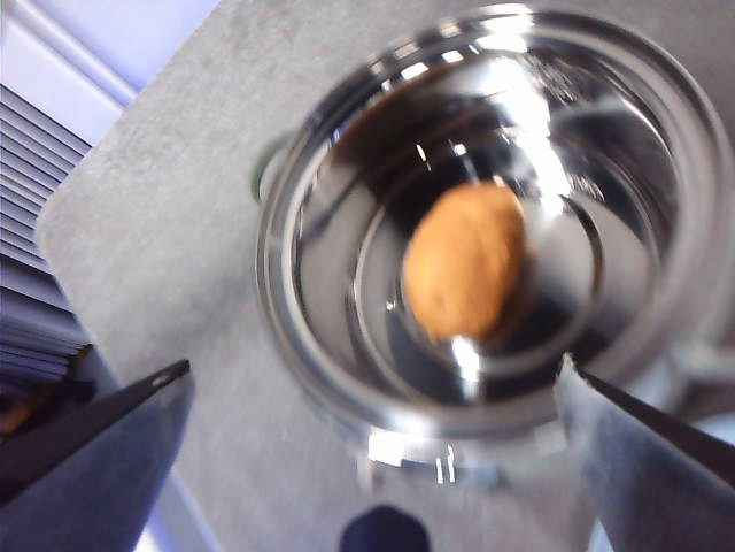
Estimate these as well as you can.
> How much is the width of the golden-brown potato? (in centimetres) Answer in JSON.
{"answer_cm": 6.6}
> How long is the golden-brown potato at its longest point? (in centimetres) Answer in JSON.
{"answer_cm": 9.4}
